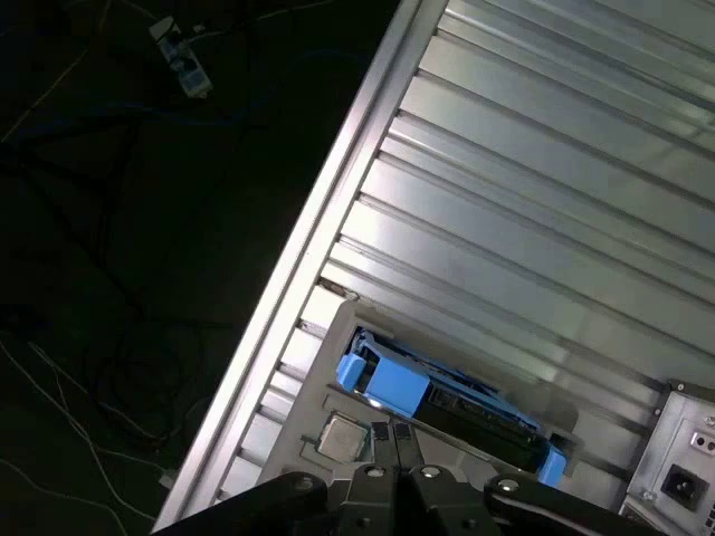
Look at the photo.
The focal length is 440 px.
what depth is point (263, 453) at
37 centimeters
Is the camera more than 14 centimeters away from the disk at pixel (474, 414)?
Yes
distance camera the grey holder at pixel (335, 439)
35 centimeters
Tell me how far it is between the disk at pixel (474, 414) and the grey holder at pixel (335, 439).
17 centimeters
